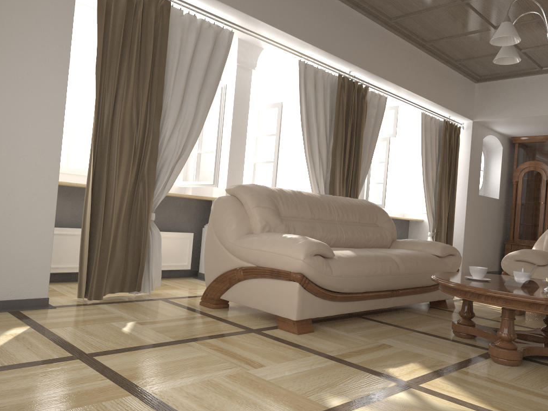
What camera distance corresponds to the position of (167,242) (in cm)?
442

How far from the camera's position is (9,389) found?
1671mm

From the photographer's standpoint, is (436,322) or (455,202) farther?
(455,202)

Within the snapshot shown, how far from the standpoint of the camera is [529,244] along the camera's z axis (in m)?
7.69

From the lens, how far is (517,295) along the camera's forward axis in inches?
92.8

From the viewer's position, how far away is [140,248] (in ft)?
11.5

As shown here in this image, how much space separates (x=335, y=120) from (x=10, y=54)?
122 inches

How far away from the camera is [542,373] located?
2408mm

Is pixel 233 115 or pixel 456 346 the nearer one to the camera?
pixel 456 346

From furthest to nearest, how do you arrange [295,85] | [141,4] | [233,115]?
1. [295,85]
2. [233,115]
3. [141,4]

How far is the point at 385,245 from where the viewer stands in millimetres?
4300

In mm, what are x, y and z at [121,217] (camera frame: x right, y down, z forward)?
(-1071, 82, 3381)

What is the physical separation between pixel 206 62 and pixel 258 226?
1487 mm

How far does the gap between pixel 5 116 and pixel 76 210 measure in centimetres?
133

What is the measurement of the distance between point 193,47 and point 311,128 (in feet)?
5.09

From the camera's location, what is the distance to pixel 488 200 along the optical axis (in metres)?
7.57

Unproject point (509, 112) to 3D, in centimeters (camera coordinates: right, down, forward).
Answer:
(328, -130, 668)

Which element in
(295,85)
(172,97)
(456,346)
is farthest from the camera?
(295,85)

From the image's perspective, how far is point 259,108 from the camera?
4937mm

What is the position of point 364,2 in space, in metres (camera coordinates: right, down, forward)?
(0.92, -2.05, 4.85)

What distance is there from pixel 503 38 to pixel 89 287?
120 inches

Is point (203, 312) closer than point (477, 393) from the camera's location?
No

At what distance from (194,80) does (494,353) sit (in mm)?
2840
